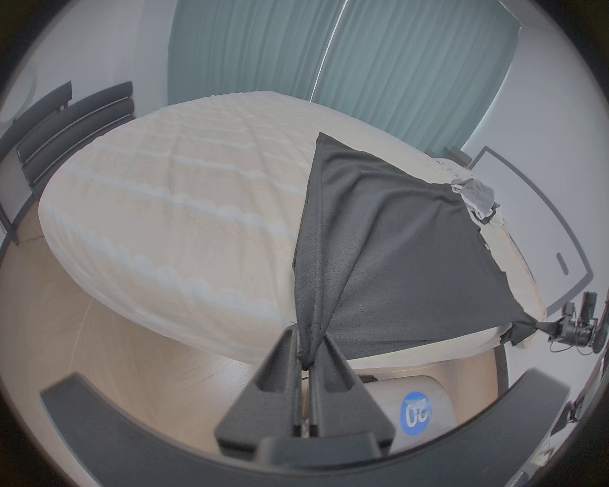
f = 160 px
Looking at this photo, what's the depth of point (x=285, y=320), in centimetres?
About 12.3 cm.
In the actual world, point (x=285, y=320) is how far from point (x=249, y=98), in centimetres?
About 92.1 cm.
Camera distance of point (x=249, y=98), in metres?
About 0.598 m.
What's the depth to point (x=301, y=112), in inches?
About 22.6 in.
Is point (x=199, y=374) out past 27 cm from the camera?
Yes.
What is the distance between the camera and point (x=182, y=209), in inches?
About 5.4 in.
